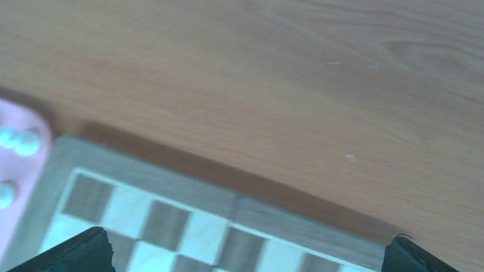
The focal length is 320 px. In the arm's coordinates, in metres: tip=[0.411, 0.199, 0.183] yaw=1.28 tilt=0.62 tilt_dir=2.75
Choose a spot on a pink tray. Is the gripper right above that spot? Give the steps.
Pink tray: pixel (4, 165)
Going straight down, the gripper lands at: (237, 216)
Gap right in the image ≈ -0.185 m
Gap up in the image ≈ 0.036 m
Image right, in the arm's axes = (cos(yaw), sin(yaw)) = (cos(1.28), sin(1.28)) = (0.287, 0.958)
Image up, in the arm's axes = (-sin(yaw), cos(yaw)) = (-0.958, 0.287)
Move = gap right · image right + gap up · image up = -0.185 · (0.287, 0.958) + 0.036 · (-0.958, 0.287) = (-0.088, -0.167) m
Goal = tip + move = (0.411, 0.199) + (-0.088, -0.167) = (0.323, 0.032) m
Distance to move = √((-0.088)² + (-0.167)²) = 0.189 m
Lined up (within 0.02 m)? 0.189 ≥ 0.02, so no
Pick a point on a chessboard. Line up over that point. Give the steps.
Chessboard: pixel (210, 260)
Going straight down, the gripper lands at: (237, 216)
Gap right in the image ≈ -0.019 m
Gap up in the image ≈ -0.031 m
Image right, in the arm's axes = (cos(yaw), sin(yaw)) = (cos(1.28), sin(1.28)) = (0.287, 0.958)
Image up, in the arm's axes = (-sin(yaw), cos(yaw)) = (-0.958, 0.287)
Move = gap right · image right + gap up · image up = -0.019 · (0.287, 0.958) + (-0.031) · (-0.958, 0.287) = (0.024, -0.027) m
Goal = tip + move = (0.411, 0.199) + (0.024, -0.027) = (0.435, 0.172) m
Distance to move = √(0.024² + (-0.027)²) = 0.036 m
Already lined up (within 0.02 m)? 0.036 ≥ 0.02, so no
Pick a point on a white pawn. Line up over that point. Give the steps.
White pawn: pixel (1, 195)
Going straight down, the gripper lands at: (237, 216)
Gap right in the image ≈ -0.178 m
Gap up in the image ≈ 0.013 m
Image right, in the arm's axes = (cos(yaw), sin(yaw)) = (cos(1.28), sin(1.28)) = (0.287, 0.958)
Image up, in the arm's axes = (-sin(yaw), cos(yaw)) = (-0.958, 0.287)
Move = gap right · image right + gap up · image up = -0.178 · (0.287, 0.958) + 0.013 · (-0.958, 0.287) = (-0.064, -0.167) m
Goal = tip + move = (0.411, 0.199) + (-0.064, -0.167) = (0.347, 0.032) m
Distance to move = √((-0.064)² + (-0.167)²) = 0.179 m
Already lined up (within 0.02 m)? 0.179 ≥ 0.02, so no
